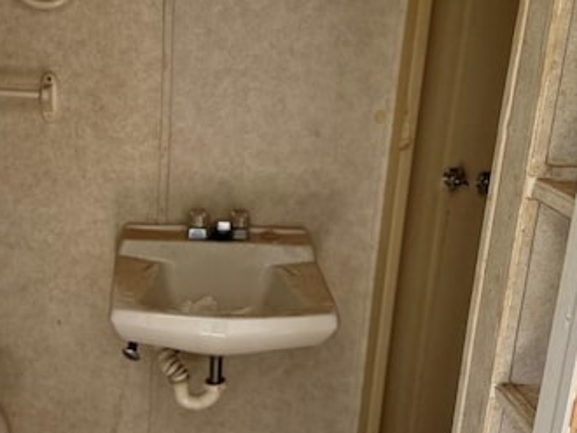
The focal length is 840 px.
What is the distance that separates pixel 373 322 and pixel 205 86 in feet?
2.67

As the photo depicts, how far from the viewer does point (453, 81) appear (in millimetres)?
2060

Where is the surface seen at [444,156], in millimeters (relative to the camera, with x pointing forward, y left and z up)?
(2108, -383, 149)

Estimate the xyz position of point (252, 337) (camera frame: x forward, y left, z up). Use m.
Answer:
(1.82, 0.08, -0.26)

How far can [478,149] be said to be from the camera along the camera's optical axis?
2.05m

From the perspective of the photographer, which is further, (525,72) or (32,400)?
(32,400)

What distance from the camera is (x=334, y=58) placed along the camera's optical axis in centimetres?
219

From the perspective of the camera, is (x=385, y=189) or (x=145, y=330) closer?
(x=145, y=330)

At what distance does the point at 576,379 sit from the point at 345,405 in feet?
5.22

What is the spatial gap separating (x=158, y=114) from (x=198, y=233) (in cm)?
32

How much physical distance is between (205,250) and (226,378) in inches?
17.9

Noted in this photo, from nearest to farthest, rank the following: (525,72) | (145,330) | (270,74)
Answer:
(525,72) → (145,330) → (270,74)

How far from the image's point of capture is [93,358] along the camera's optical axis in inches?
91.4

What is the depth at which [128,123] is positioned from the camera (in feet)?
7.04

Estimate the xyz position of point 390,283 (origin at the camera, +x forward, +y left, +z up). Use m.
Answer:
(2.33, -0.28, -0.18)

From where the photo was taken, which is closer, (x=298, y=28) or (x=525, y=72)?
(x=525, y=72)

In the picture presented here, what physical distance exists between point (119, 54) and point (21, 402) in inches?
39.9

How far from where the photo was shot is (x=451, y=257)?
2148 millimetres

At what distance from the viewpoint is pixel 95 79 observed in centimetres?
210

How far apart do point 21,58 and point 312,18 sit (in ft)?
2.42

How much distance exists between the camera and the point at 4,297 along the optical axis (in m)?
2.23

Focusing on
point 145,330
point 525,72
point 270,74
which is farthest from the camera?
point 270,74

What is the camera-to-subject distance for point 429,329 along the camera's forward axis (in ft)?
7.31
